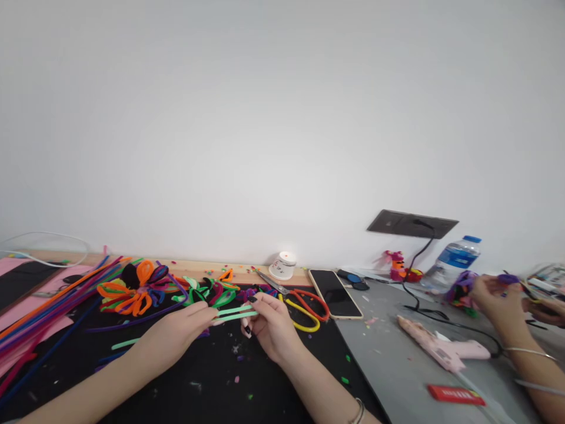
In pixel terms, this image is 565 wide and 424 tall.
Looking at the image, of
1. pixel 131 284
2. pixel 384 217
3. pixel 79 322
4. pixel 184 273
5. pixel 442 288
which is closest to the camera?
pixel 79 322

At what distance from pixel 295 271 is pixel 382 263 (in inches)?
11.56

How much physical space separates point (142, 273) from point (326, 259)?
520mm

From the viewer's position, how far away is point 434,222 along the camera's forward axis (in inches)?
22.17

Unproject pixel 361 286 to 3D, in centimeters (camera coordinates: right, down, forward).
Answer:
(20.8, 27.0, 53.9)

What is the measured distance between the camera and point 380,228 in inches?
21.43

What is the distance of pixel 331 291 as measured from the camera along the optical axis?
2.346ft

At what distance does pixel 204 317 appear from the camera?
244 mm

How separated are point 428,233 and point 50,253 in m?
0.966

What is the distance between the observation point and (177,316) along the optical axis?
0.766 feet

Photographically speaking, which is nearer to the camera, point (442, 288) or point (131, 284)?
point (131, 284)

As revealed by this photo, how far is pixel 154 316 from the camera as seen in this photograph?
296 millimetres

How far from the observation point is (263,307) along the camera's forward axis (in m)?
0.285

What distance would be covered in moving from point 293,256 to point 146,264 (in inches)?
13.47

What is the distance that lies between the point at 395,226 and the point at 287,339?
18.06 inches

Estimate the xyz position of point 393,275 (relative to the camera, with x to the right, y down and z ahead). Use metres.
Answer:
(0.324, 0.255, 0.604)

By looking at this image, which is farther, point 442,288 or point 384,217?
point 442,288

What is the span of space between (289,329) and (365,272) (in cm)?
41.9

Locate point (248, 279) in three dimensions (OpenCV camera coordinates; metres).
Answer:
(-0.090, 0.227, 0.460)

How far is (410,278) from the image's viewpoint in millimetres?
628

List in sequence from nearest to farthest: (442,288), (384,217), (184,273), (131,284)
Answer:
(131,284), (184,273), (384,217), (442,288)

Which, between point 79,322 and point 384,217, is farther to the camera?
point 384,217

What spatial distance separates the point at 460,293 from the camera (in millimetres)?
619
